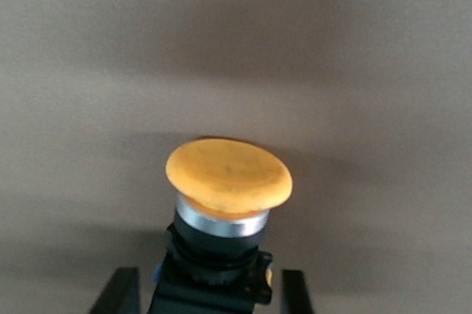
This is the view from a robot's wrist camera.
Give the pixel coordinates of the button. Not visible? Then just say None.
229,177

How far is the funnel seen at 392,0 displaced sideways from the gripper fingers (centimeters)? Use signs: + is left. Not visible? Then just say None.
None

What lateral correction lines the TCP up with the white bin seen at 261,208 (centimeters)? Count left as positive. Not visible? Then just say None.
None

